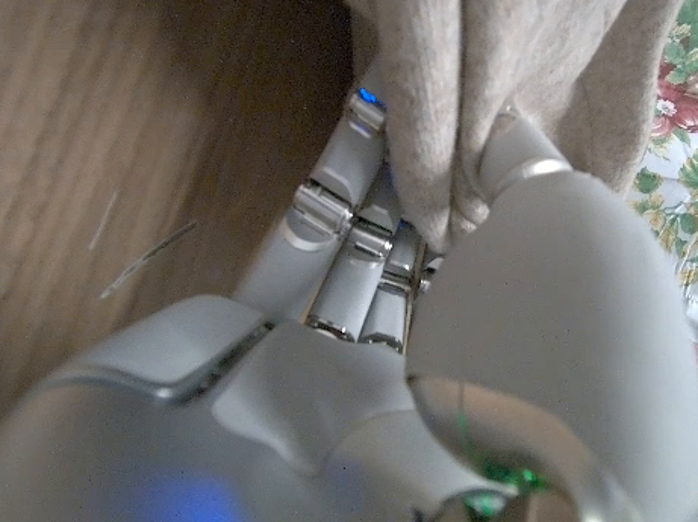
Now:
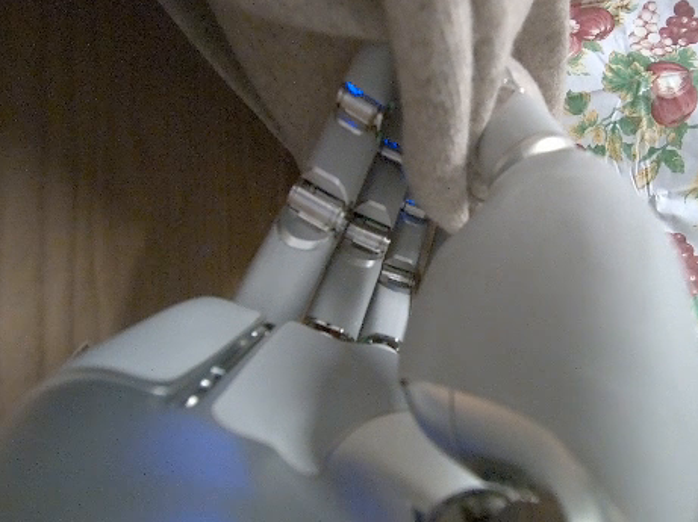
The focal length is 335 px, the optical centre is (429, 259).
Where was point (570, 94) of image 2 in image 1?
[643, 171]
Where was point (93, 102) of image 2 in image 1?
[271, 27]
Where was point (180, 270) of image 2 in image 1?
[276, 191]
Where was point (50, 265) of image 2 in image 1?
[196, 148]
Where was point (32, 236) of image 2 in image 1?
[194, 120]
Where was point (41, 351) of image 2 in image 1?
[165, 215]
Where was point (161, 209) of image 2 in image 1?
[281, 134]
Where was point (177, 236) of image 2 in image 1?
[284, 162]
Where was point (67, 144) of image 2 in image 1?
[242, 55]
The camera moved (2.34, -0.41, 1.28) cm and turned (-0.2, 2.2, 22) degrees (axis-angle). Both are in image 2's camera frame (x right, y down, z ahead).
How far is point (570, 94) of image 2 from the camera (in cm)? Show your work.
Match in image 1: (643, 171)
Lens distortion: small, but non-square pixels can throw off triangulation
Depth by eye ≈ 49.6 cm
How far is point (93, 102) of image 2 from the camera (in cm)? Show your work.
Match in image 1: (271, 27)
Lens distortion: small, but non-square pixels can throw off triangulation
Depth by eye ≈ 12.1 cm
